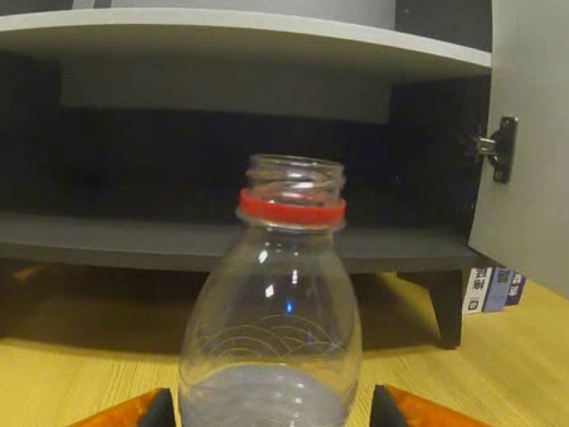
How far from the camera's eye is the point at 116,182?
502 mm

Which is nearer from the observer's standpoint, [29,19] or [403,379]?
[29,19]

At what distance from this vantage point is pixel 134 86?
481 millimetres

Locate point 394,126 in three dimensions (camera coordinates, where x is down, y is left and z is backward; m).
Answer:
(-0.134, -0.151, -0.525)

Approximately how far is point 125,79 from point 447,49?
0.396 m

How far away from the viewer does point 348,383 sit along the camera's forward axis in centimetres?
11.3

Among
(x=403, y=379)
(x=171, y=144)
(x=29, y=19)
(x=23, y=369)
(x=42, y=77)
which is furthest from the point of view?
(x=171, y=144)

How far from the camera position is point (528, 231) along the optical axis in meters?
0.272

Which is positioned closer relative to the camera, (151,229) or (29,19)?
(29,19)

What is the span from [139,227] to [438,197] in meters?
0.302

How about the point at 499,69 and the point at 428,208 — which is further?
the point at 428,208

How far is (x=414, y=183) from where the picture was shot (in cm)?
46.7

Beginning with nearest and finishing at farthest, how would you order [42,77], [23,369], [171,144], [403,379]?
[23,369] → [403,379] → [42,77] → [171,144]

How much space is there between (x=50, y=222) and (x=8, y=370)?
0.157m

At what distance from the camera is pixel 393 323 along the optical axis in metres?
0.435

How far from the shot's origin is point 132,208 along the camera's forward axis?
391 mm

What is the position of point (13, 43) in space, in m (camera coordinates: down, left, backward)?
(-0.169, 0.238, -0.266)

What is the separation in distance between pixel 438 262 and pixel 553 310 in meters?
0.316

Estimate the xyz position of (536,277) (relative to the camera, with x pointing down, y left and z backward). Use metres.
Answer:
(0.056, -0.191, -0.259)

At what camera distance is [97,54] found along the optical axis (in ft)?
1.265

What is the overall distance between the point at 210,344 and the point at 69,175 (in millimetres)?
474

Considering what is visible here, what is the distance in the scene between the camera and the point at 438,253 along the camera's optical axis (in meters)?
0.323

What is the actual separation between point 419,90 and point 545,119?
22.0cm
